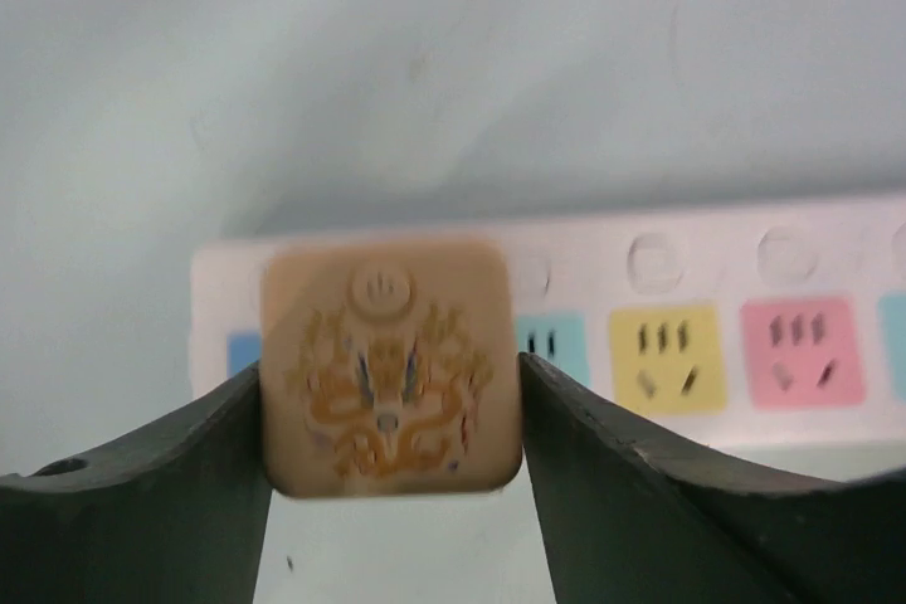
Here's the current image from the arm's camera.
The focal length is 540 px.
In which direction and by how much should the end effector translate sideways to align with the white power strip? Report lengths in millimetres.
right by 107 mm
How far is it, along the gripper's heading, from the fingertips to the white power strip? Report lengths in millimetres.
roughly 24 mm
